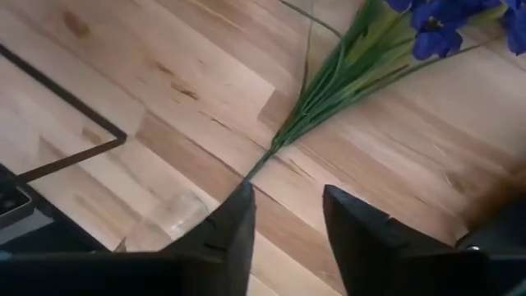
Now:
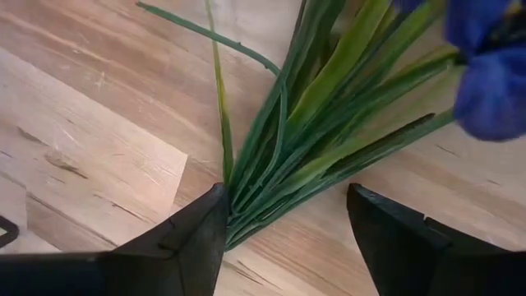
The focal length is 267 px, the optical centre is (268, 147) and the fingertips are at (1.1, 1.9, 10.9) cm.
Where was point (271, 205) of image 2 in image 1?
[321, 112]
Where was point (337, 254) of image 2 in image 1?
[354, 154]
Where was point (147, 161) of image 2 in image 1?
[246, 90]
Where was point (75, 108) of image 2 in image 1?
[208, 53]
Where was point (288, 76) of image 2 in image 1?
[346, 42]
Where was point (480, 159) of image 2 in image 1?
[432, 98]
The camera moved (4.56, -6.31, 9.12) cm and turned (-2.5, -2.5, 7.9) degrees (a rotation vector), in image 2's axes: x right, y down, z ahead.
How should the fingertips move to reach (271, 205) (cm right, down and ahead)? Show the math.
Match in image 1: (321, 112)
Lens distortion: small
Without the rotation = (321, 112) rotated by (2.5, 2.5, -7.9) degrees = (327, 92)
Parallax in y = 92 - 205 = -113 px
Pixels from centre = 92 - 147 = -55 px
Depth = (focal length * move down - pixels from centre * move ahead) / parallax = (267 * (-6.31) - (-55) * 9.12) / (-113) = (-1684.77 - (-501.6)) / (-113) = -1183.17 / (-113) = 10.5 cm
Right of the camera = (x - centre x) * depth / focal length = (271 - 268) * 10.5 / 267 = 0.1 cm
Down from the camera = (y - centre y) * depth / focal length = (205 - 147) * 10.5 / 267 = 2.3 cm
From the fingertips = (right, down, depth) - fingertips = (0.1, 2.3, 10.5) - (1.1, 1.9, 10.9) = (-1.0, 0.4, -0.4) cm
Between the fingers? yes
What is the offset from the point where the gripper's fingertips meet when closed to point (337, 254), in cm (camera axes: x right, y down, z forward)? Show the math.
Match in image 1: (354, 154)
Lens distortion: small
Without the rotation = (354, 154) rotated by (2.5, 2.5, -7.9) degrees = (366, 130)
Parallax in y = 130 - 254 = -124 px
Pixels from centre = 130 - 147 = -17 px
Depth = (focal length * move down - pixels from centre * move ahead) / parallax = (267 * (-6.31) - (-17) * 9.12) / (-124) = (-1684.77 - (-155.04)) / (-124) = -1529.73 / (-124) = 12.3 cm
Right of the camera = (x - centre x) * depth / focal length = (337 - 268) * 12.3 / 267 = 3.2 cm
Down from the camera = (y - centre y) * depth / focal length = (254 - 147) * 12.3 / 267 = 4.9 cm
From the fingertips = (right, down, depth) - fingertips = (3.2, 4.9, 12.3) - (1.1, 1.9, 10.9) = (2.1, 3.0, 1.4) cm
Between the fingers? no
